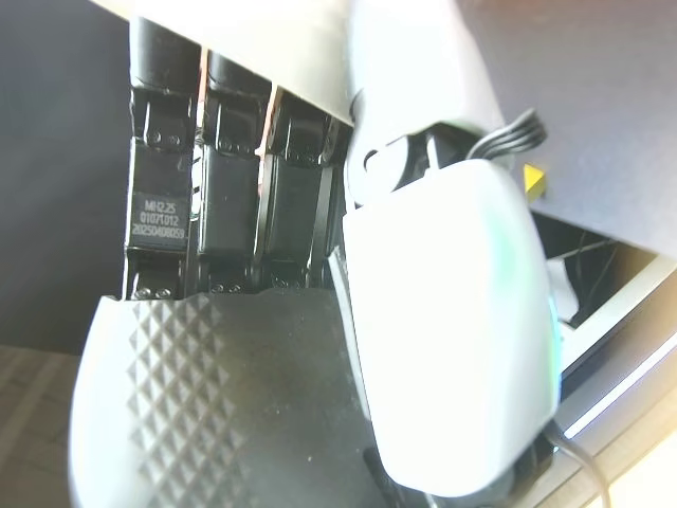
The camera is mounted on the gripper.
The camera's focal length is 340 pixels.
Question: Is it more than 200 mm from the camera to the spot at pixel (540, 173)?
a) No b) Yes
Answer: b

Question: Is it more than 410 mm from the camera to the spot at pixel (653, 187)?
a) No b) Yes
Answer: a

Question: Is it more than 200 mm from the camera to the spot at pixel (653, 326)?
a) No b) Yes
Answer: b

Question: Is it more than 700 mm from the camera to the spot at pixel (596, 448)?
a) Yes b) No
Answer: b

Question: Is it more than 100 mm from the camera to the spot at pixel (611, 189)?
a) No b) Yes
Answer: b

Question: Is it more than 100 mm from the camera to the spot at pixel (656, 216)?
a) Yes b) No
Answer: a

